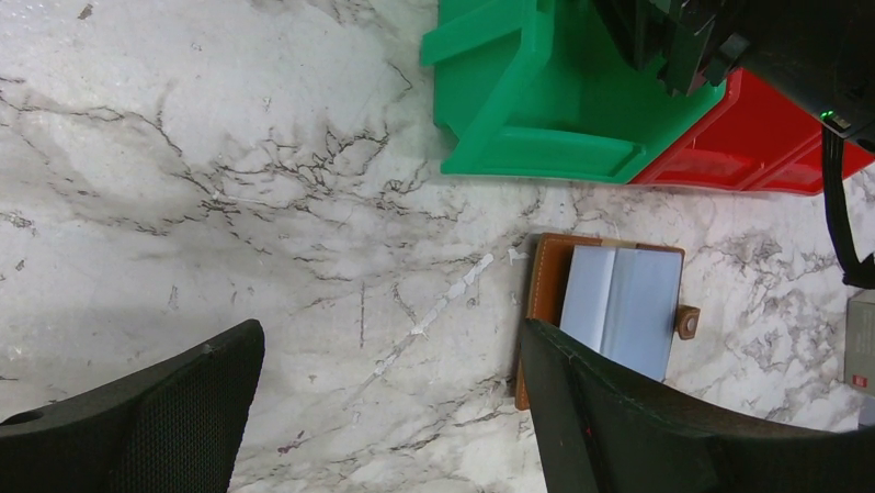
Q: lateral delta fingertips to the green plastic bin seen at (550,112)
Answer in cm.
A: right 8.5
Q: Am I, at my fingertips, closer than 20 centimeters to the red plastic bin seen at (747,150)? (yes/no)
A: no
Q: what depth is the green plastic bin seen at (550,112) at
Answer in cm.
A: 26.4
